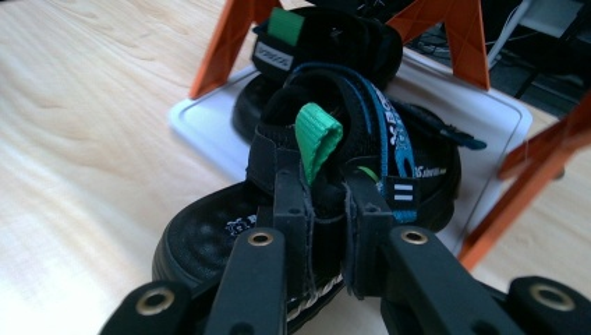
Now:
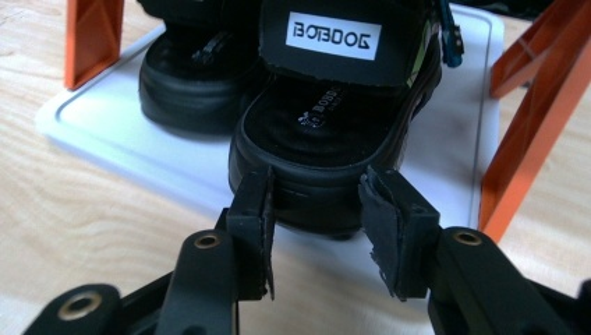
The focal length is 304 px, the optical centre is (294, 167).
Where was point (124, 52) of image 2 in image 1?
[231, 77]
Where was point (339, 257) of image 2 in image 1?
hidden
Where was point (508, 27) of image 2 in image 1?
[539, 120]
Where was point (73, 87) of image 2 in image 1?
[194, 97]
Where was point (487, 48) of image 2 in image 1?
[511, 135]
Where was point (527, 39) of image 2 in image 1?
[530, 143]
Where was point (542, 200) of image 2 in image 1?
[513, 266]
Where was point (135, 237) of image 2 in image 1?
hidden
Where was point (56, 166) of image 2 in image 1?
[173, 150]
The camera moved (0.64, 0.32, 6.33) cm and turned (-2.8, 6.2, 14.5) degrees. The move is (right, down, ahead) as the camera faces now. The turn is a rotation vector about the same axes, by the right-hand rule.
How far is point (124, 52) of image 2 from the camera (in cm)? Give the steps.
Same point in image 1: (231, 77)
Lens distortion: small
With the camera's turn undone = (231, 77) rotated by (2.8, -6.2, -14.5) degrees = (171, 81)
Parallax in x = 171 - 124 = 47 px
Pixels from centre = 171 - 294 = -123 px
Depth = (focal length · move right - pixels from centre · move ahead) / parallax = (304 · 0.64 - (-123) · 6.33) / 47 = (194.56 - (-778.59)) / 47 = 973.15 / 47 = 20.7 cm
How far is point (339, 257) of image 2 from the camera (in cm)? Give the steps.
Same point in image 1: hidden, so can't triangulate
Depth by eye ≈ 12.4 cm
